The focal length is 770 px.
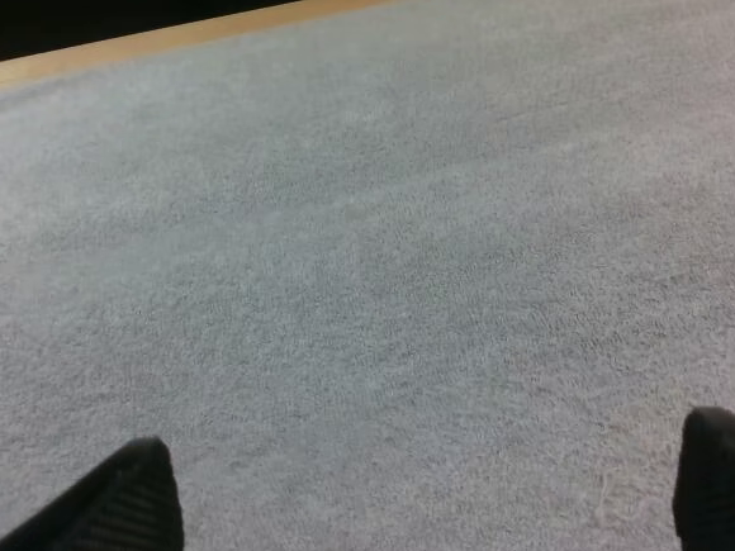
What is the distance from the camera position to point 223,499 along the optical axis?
32.8 centimetres

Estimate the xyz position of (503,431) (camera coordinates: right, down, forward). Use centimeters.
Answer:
(6.0, 6.8, 33.5)

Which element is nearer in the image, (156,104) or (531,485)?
(531,485)

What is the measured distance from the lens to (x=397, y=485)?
12.67 inches

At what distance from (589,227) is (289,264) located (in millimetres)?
168

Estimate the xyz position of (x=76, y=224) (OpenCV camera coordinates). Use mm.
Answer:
(-178, -31, 479)

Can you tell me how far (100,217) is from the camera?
482 mm

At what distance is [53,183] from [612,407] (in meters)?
0.378

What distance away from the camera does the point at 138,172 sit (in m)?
0.511

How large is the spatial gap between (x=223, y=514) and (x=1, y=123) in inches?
15.30

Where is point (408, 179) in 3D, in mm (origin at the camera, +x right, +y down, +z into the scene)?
(25, -60, 479)

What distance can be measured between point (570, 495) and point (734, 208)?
0.672 ft

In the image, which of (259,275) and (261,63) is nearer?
(259,275)

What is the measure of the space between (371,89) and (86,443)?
314 millimetres

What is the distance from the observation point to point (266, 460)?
33.9 centimetres

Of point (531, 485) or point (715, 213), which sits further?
point (715, 213)

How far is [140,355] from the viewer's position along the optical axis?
395 mm

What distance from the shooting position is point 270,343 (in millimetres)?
389

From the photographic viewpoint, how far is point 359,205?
0.466 metres

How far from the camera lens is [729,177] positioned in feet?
1.432

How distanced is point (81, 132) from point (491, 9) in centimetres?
31.8

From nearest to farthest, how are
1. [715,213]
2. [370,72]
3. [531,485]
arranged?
[531,485] → [715,213] → [370,72]

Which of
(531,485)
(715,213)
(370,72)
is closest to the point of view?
(531,485)
